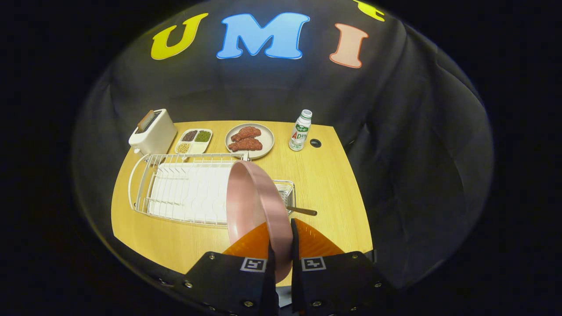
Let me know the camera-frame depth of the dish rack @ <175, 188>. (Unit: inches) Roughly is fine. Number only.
15
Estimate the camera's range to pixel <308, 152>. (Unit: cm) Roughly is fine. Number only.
60
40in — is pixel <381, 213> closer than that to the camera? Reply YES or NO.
YES.
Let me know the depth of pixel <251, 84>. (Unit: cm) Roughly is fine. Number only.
52
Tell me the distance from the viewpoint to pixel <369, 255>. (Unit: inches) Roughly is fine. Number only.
14
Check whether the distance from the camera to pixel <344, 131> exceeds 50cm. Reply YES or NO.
YES.
